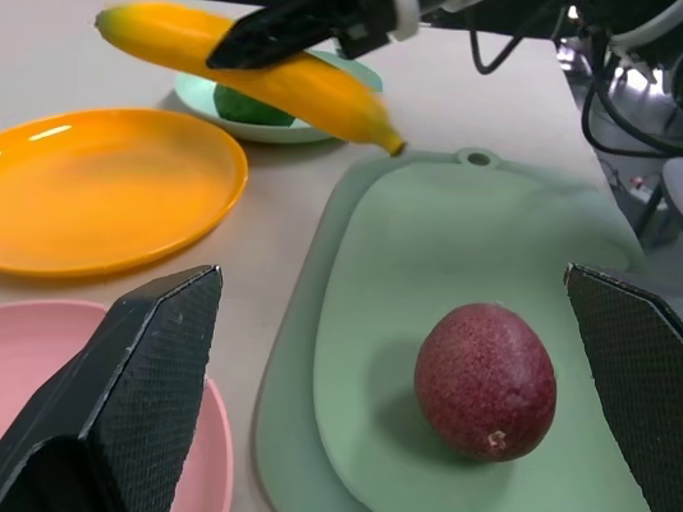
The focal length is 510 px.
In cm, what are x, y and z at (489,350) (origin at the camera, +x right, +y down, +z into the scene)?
(5.5, 3.5, 18.8)

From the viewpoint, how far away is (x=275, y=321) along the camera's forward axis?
0.881 ft

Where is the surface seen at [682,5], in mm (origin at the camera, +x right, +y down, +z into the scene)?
(184, -135, 260)

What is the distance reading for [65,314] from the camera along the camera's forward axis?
9.55 inches

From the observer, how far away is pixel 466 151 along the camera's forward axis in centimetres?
41.5

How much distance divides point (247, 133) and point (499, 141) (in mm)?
218

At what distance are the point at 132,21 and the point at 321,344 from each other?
200 mm

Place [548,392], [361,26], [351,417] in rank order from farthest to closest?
[361,26], [351,417], [548,392]

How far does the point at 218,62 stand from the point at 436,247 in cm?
16.8

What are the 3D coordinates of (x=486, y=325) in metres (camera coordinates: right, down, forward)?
(0.057, 0.027, 0.196)

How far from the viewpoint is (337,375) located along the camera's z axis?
24.0 cm

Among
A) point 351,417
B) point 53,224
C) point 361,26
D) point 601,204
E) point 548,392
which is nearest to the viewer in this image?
point 548,392

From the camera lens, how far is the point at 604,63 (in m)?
0.32

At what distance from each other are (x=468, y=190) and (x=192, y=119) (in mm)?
222

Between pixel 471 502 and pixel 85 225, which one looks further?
pixel 85 225

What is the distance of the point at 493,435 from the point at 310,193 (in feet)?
0.73

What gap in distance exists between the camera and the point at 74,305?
0.788 ft

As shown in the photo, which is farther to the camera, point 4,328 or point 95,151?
point 95,151

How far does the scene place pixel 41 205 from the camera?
33.3cm

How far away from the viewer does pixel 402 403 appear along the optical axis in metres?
0.23

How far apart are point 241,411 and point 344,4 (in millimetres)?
209

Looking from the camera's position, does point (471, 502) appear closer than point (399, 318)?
Yes

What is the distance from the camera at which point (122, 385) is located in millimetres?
63
